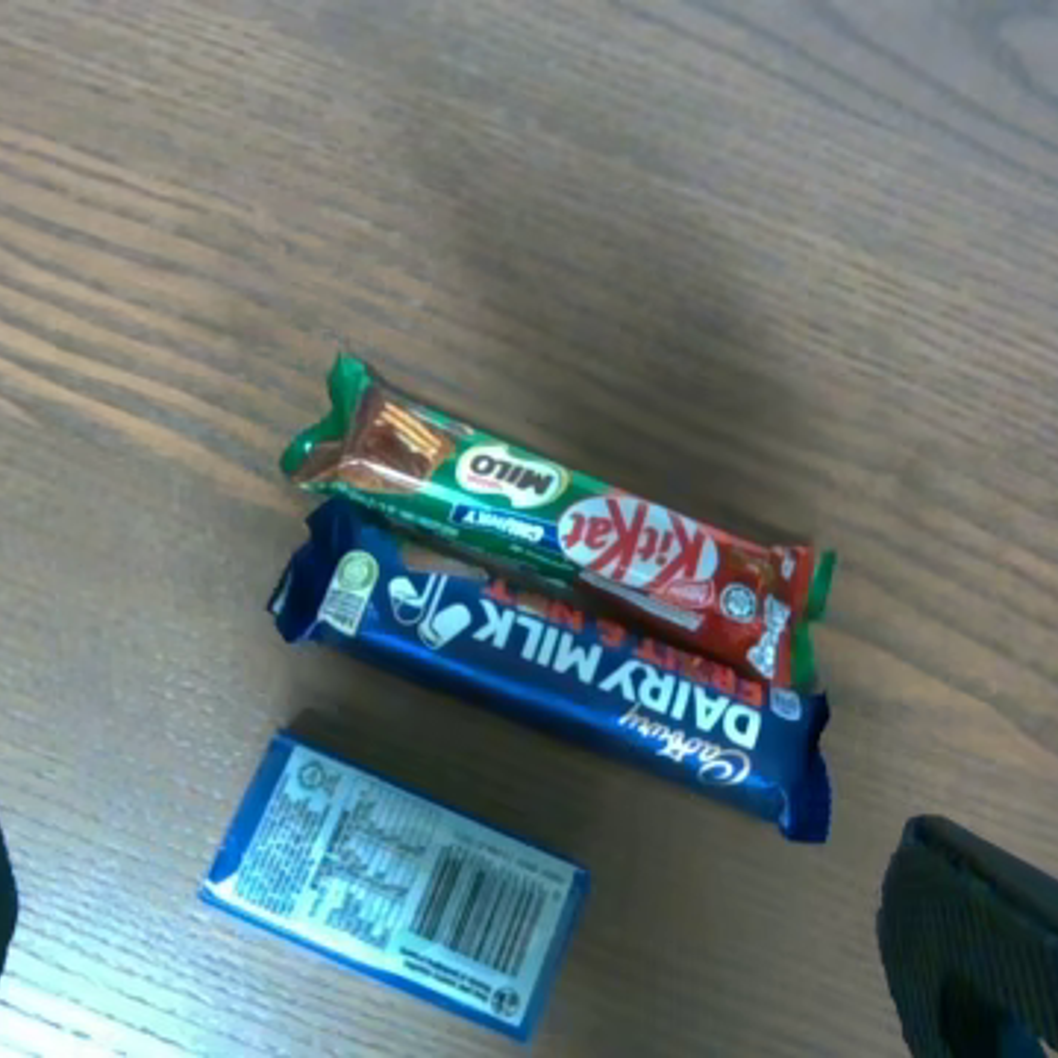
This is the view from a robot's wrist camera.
wondering how long the barcode packet located at (368, 871) is
Tell me briefly.
About 7.5 cm.
I'm wondering whether the barcode packet located at (368, 871) is less wide than 2 cm.
no
Say the depth of the KitKat bar located at (721, 592). Tell me briefly.
That's 23.3 cm.
